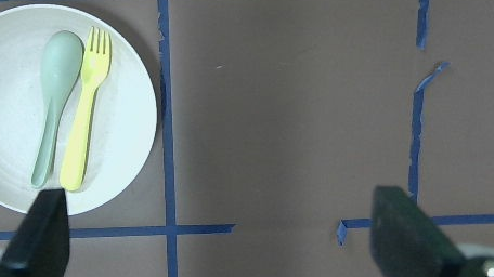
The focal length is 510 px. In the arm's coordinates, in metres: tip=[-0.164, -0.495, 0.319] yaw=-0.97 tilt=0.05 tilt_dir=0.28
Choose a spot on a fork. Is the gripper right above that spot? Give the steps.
Fork: pixel (98, 52)
Spot straight below the gripper: (197, 64)
Offset right in the picture ~ -0.091 m
Offset up in the picture ~ 0.014 m
Picture right, in the arm's axes = (cos(yaw), sin(yaw)) = (cos(-0.97), sin(-0.97)) = (0.565, -0.825)
Picture up, in the arm's axes = (-sin(yaw), cos(yaw)) = (0.825, 0.565)
Move = offset right * picture right + offset up * picture up = -0.091 * (0.565, -0.825) + 0.014 * (0.825, 0.565) = (-0.040, 0.083) m
Target = tip + move = (-0.164, -0.495) + (-0.040, 0.083) = (-0.204, -0.412) m
Length of the move = sqrt((-0.040)**2 + 0.083**2) = 0.092 m
Lined up (within 0.02 m)? 0.092 >= 0.02, so no
